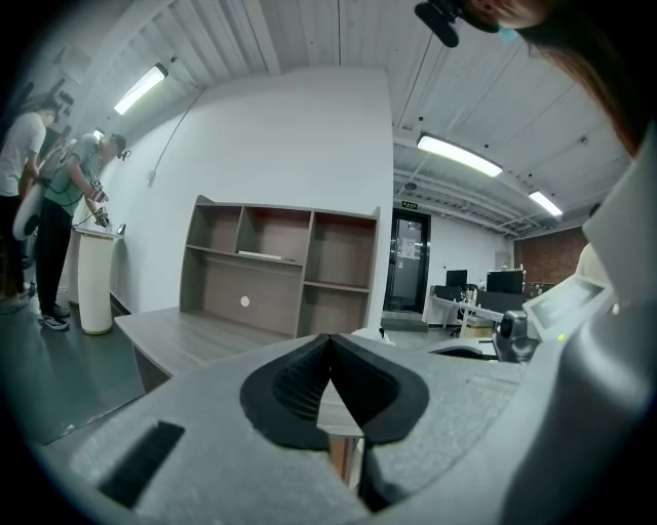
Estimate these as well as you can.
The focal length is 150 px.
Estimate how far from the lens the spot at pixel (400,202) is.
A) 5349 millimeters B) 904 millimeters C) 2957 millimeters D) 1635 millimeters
C)
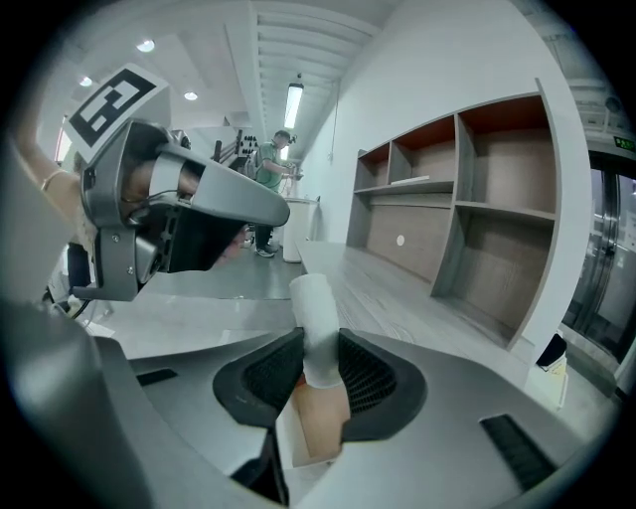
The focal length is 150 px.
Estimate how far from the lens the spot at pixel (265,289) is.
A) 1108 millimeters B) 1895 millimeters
A)
